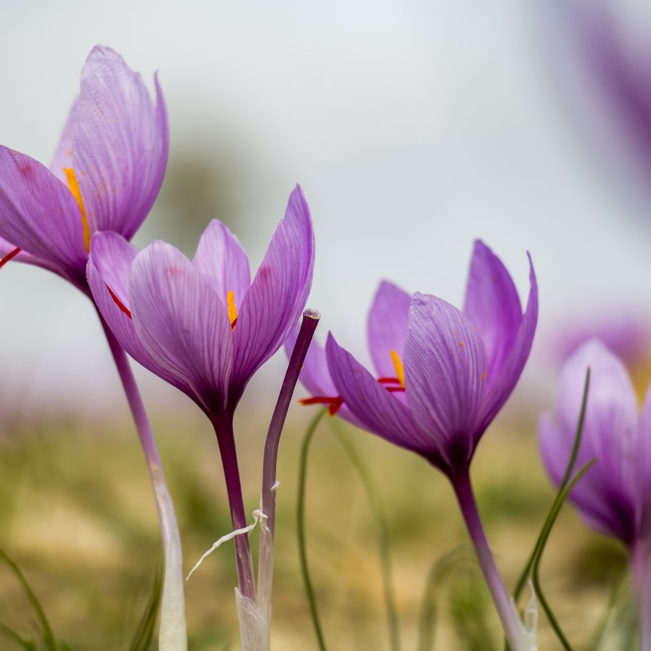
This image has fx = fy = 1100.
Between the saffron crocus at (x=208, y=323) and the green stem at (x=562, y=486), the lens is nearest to the saffron crocus.
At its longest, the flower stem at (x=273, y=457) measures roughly 2.1 inches.
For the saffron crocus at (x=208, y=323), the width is 1.3 inches.
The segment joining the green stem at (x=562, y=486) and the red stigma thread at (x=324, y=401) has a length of 2.1 inches.
